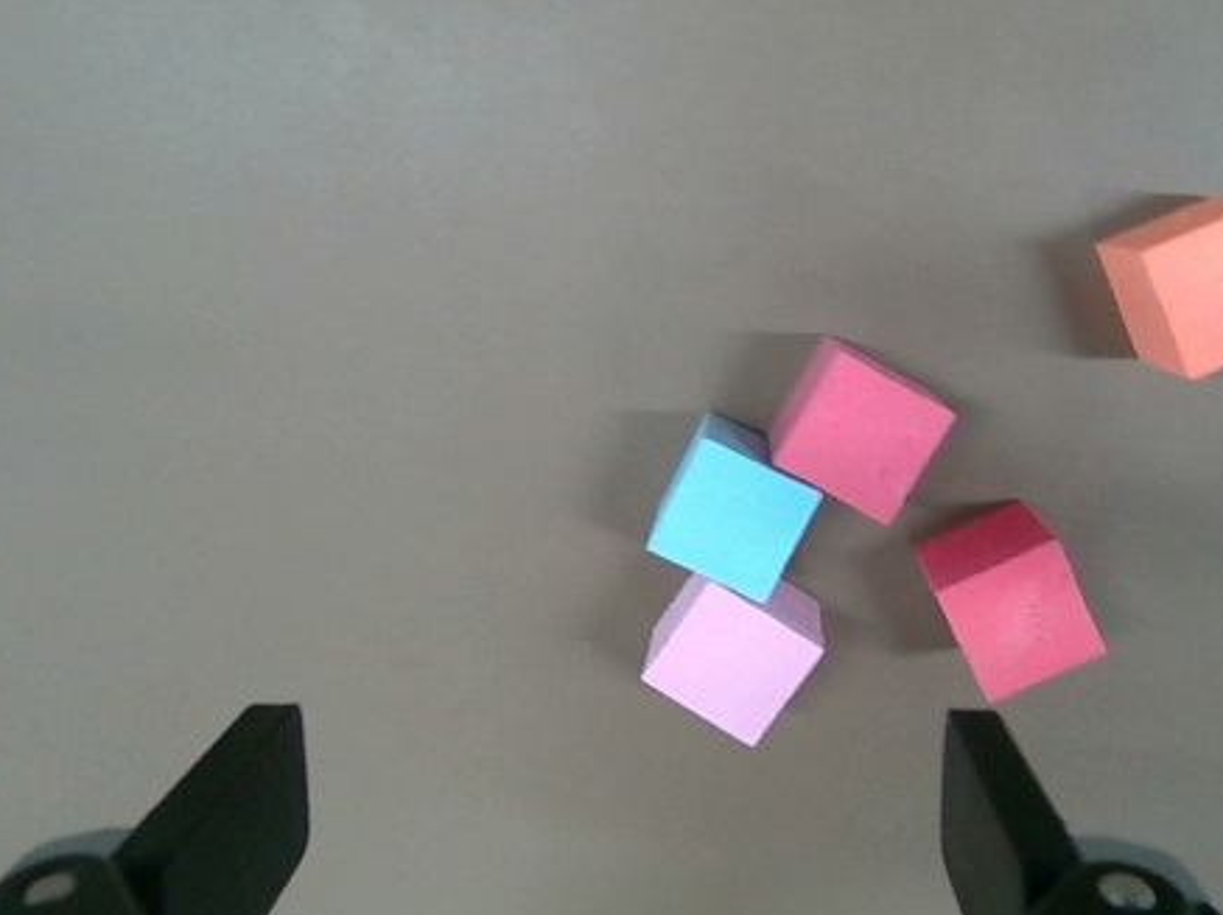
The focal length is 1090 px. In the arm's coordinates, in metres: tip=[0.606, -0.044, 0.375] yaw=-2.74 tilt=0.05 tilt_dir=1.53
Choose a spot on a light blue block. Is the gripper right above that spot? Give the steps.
Light blue block: pixel (734, 516)
Where the gripper would land: (689, 381)
Gap right in the image ≈ 0.021 m
Gap up in the image ≈ -0.052 m
Image right, in the arm's axes = (cos(yaw), sin(yaw)) = (cos(-2.74), sin(-2.74)) = (-0.920, -0.391)
Image up, in the arm's axes = (-sin(yaw), cos(yaw)) = (0.391, -0.920)
Move = gap right * image right + gap up * image up = 0.021 * (-0.920, -0.391) + (-0.052) * (0.391, -0.920) = (-0.040, 0.040) m
Target = tip + move = (0.606, -0.044) + (-0.040, 0.040) = (0.566, -0.004) m
Distance to move = sqrt((-0.040)^2 + 0.040^2) = 0.057 m
Lined up (within 0.02 m)? 0.057 >= 0.02, so no
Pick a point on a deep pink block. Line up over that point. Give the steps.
Deep pink block: pixel (860, 432)
Where the gripper would land: (689, 381)
Gap right in the image ≈ 0.078 m
Gap up in the image ≈ -0.015 m
Image right, in the arm's axes = (cos(yaw), sin(yaw)) = (cos(-2.74), sin(-2.74)) = (-0.920, -0.391)
Image up, in the arm's axes = (-sin(yaw), cos(yaw)) = (0.391, -0.920)
Move = gap right * image right + gap up * image up = 0.078 * (-0.920, -0.391) + (-0.015) * (0.391, -0.920) = (-0.078, -0.017) m
Target = tip + move = (0.606, -0.044) + (-0.078, -0.017) = (0.528, -0.061) m
Distance to move = sqrt((-0.078)^2 + (-0.017)^2) = 0.080 m
Lined up before the move (within 0.02 m)? 0.080 >= 0.02, so no
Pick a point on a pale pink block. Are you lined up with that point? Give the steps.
Pale pink block: pixel (729, 656)
Where the gripper would land: (689, 381)
Gap right in the image ≈ 0.018 m
Gap up in the image ≈ -0.121 m
Image right, in the arm's axes = (cos(yaw), sin(yaw)) = (cos(-2.74), sin(-2.74)) = (-0.920, -0.391)
Image up, in the arm's axes = (-sin(yaw), cos(yaw)) = (0.391, -0.920)
Move = gap right * image right + gap up * image up = 0.018 * (-0.920, -0.391) + (-0.121) * (0.391, -0.920) = (-0.064, 0.104) m
Target = tip + move = (0.606, -0.044) + (-0.064, 0.104) = (0.542, 0.060) m
Distance to move = sqrt((-0.064)^2 + 0.104^2) = 0.122 m
Lined up (within 0.02 m)? 0.122 >= 0.02, so no
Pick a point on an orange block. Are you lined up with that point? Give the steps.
Orange block: pixel (1207, 286)
Where the gripper would land: (689, 381)
Gap right in the image ≈ 0.227 m
Gap up in the image ≈ 0.047 m
Image right, in the arm's axes = (cos(yaw), sin(yaw)) = (cos(-2.74), sin(-2.74)) = (-0.920, -0.391)
Image up, in the arm's axes = (-sin(yaw), cos(yaw)) = (0.391, -0.920)
Move = gap right * image right + gap up * image up = 0.227 * (-0.920, -0.391) + 0.047 * (0.391, -0.920) = (-0.190, -0.132) m
Target = tip + move = (0.606, -0.044) + (-0.190, -0.132) = (0.416, -0.176) m
Distance to move = sqrt((-0.190)^2 + (-0.132)^2) = 0.231 m
Lined up (within 0.02 m)? 0.231 >= 0.02, so no
